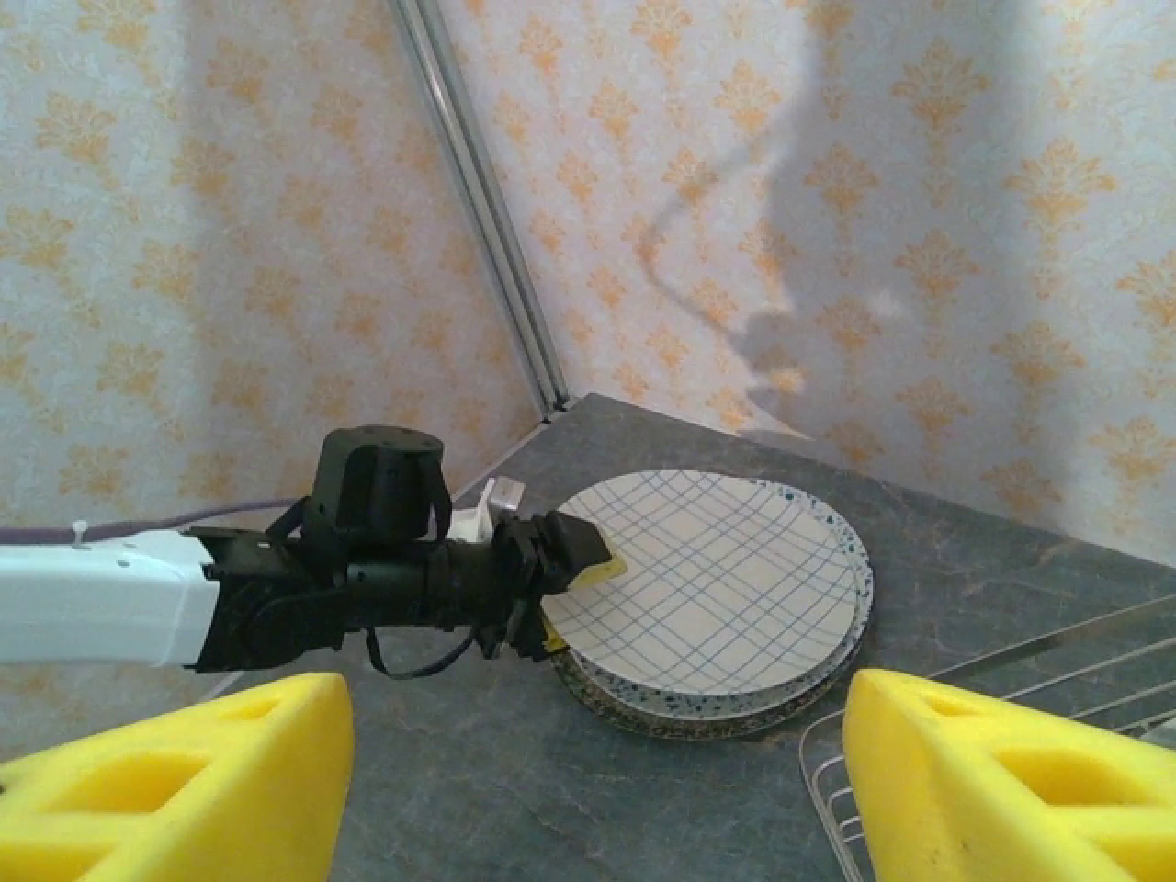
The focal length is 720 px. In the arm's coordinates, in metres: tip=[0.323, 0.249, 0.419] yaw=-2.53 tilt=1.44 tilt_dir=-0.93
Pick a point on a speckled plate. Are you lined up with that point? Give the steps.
Speckled plate: pixel (664, 702)
Spot straight below the gripper: below the image
Gap right in the image ≈ -0.041 m
Gap up in the image ≈ 0.256 m
Image right, in the arm's axes = (cos(yaw), sin(yaw)) = (cos(-2.53), sin(-2.53)) = (-0.819, -0.574)
Image up, in the arm's axes = (-sin(yaw), cos(yaw)) = (0.574, -0.819)
Move = gap right · image right + gap up · image up = -0.041 · (-0.819, -0.574) + 0.256 · (0.574, -0.819) = (0.181, -0.186) m
Goal = tip + move = (0.323, 0.249) + (0.181, -0.186) = (0.504, 0.063) m
Length of the move = √(0.181² + (-0.186)²) = 0.260 m
Lined up (within 0.02 m)? 0.260 ≥ 0.02, so no
